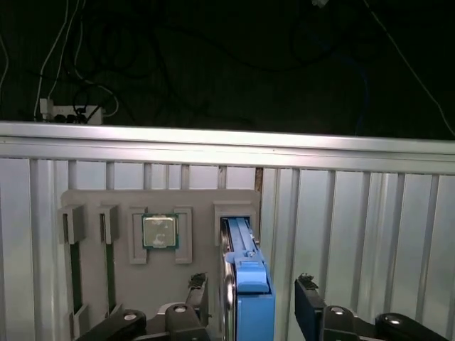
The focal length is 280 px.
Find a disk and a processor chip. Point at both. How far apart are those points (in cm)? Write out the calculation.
Disk: at (247, 280), depth ≈ 15.3 cm
Processor chip: at (160, 231), depth ≈ 28.7 cm
Difference in the image plane ≈ 8.0 cm
Depth difference = 28.7 - 15.3 = 13.4 cm
Distance = sqrt(difference in the image plane^2 + depth difference^2) = sqrt(8.0^2 + 13.4^2) = 15.6 cm
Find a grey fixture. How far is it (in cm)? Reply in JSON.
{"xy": [99, 205], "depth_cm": 28.8}
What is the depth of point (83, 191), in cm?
29.1
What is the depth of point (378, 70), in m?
1.11
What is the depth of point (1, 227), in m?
0.30
